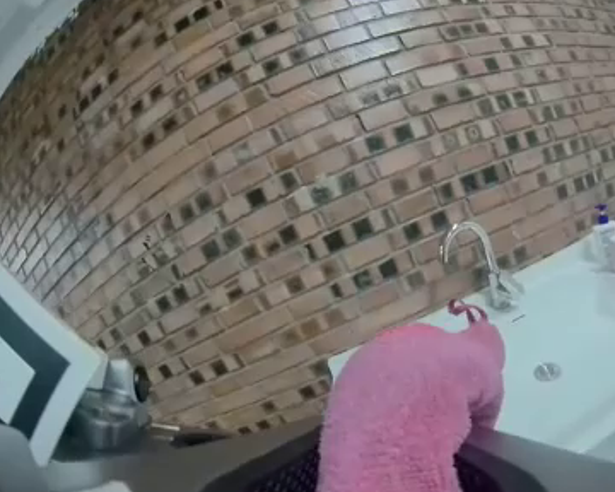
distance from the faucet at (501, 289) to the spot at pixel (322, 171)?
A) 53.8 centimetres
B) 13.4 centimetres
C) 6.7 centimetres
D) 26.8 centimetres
A

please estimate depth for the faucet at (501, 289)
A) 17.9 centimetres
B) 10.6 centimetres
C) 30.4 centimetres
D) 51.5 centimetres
D

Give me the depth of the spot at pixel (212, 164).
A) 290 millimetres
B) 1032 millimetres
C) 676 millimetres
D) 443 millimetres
C

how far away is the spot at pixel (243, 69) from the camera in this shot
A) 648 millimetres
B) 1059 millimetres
A

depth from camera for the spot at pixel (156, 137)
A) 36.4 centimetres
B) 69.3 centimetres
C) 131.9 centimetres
B

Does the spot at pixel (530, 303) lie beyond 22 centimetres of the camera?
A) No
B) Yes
B

